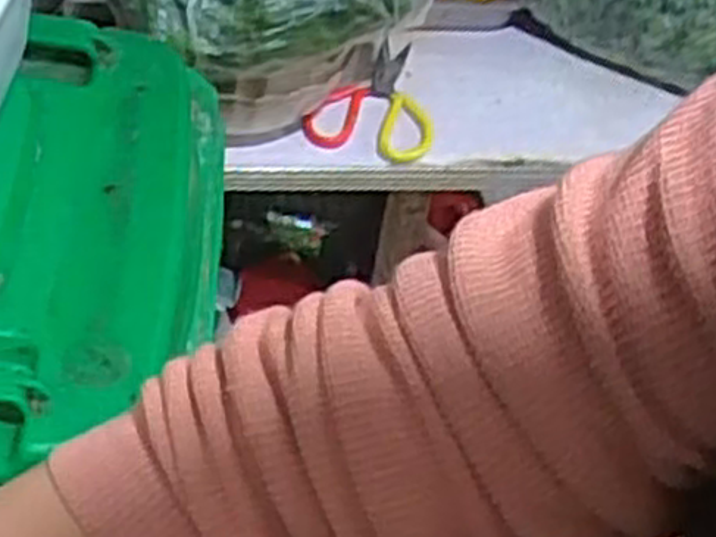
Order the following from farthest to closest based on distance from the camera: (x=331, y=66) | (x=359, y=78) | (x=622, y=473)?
1. (x=359, y=78)
2. (x=331, y=66)
3. (x=622, y=473)

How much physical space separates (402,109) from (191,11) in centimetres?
28.0

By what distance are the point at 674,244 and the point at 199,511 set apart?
144 mm

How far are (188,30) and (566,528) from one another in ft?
2.394

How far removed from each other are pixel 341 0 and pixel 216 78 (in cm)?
12.5

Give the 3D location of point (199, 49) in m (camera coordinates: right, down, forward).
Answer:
(-0.136, -0.187, 0.953)

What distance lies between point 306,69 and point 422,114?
0.193 m

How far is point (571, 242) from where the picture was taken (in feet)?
1.007

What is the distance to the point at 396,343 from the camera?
0.308 meters

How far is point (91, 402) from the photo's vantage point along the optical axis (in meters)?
0.619

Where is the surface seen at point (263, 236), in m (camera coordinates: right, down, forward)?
(-0.140, -0.048, 1.651)

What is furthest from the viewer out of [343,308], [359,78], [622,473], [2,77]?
[359,78]

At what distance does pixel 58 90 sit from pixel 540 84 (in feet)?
1.845

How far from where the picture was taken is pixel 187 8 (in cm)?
94.0

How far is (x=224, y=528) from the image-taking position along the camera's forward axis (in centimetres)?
30.3

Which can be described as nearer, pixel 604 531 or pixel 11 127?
pixel 604 531

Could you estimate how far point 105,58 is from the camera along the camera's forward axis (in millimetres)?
859

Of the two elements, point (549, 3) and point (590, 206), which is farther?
point (549, 3)

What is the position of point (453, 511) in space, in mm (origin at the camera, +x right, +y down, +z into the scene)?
(25, 63, 293)

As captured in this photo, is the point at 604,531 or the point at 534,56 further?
the point at 534,56

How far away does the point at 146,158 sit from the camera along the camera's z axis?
799 millimetres

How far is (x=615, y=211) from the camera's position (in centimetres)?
30.2

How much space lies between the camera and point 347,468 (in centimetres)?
29.4
